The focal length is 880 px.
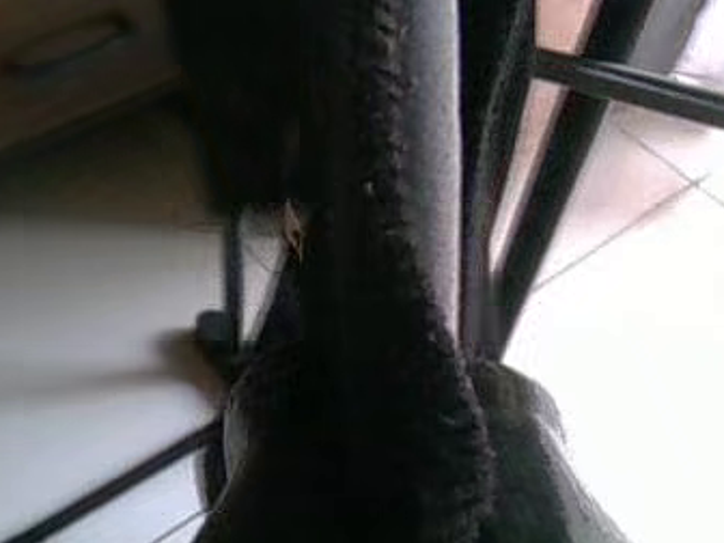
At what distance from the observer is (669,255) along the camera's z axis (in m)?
1.10

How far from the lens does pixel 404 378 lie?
0.06 m

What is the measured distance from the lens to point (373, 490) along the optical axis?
6.0cm

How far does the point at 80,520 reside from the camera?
801 millimetres

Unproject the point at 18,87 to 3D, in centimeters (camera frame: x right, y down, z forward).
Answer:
(-33.9, -18.1, 86.6)

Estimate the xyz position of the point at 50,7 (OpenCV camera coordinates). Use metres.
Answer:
(-0.295, -0.250, 0.837)

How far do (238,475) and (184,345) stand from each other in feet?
2.90

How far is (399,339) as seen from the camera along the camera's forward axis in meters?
0.06

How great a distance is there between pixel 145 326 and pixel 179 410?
11.0 centimetres

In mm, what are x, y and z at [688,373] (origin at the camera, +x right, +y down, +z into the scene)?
(358, 115, 991)

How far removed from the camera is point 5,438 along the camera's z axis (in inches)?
33.09

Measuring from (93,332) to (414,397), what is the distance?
0.91 m

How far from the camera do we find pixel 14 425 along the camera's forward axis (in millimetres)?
849

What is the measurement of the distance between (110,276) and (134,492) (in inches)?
10.26

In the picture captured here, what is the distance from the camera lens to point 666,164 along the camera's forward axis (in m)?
1.20

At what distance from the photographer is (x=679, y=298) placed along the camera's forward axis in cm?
105.7
